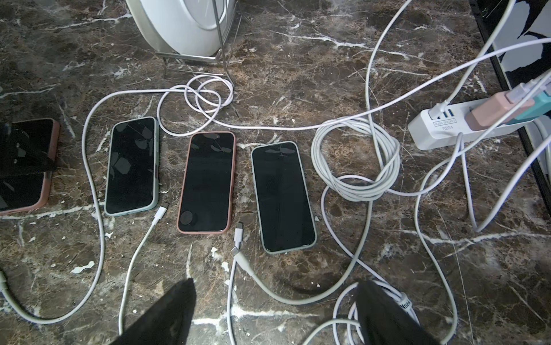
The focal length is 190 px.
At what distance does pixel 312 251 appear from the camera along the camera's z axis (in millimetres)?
255

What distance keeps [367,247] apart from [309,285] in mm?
89

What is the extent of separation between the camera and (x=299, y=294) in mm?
241

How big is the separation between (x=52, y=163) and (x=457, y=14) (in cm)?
77.5

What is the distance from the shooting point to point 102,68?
1.257 ft

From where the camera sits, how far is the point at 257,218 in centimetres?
27.1

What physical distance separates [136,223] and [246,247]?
0.166m

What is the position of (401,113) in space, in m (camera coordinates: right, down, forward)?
(0.212, -0.096, 0.317)

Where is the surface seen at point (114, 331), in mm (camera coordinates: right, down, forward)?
(-195, 179, 238)

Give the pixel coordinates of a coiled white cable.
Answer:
[354, 161]

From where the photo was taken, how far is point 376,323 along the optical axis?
0.252 ft

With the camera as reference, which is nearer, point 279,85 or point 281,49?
point 279,85

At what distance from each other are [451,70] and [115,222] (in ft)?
1.839

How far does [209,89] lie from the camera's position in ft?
1.134

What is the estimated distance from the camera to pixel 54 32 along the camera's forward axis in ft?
1.399

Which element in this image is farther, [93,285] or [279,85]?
[279,85]

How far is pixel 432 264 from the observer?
0.242m

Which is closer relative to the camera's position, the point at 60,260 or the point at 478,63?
the point at 60,260
